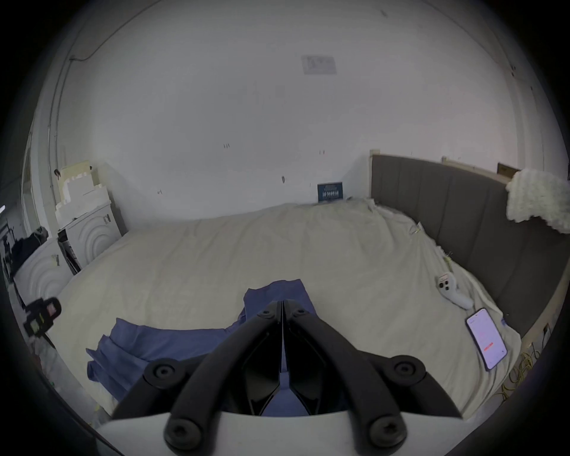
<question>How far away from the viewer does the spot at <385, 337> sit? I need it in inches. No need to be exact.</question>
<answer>That's 10 in.</answer>
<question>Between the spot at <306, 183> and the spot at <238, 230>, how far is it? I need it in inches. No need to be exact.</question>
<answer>I'd say 22 in.</answer>
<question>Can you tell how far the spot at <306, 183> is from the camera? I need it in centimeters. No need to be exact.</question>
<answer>About 110 cm from the camera.</answer>
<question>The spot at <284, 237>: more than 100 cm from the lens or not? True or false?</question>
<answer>false</answer>
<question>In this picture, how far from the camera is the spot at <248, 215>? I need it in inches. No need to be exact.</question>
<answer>Maybe 40 in.</answer>
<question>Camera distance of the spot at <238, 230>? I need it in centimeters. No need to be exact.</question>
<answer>Roughly 83 cm.</answer>
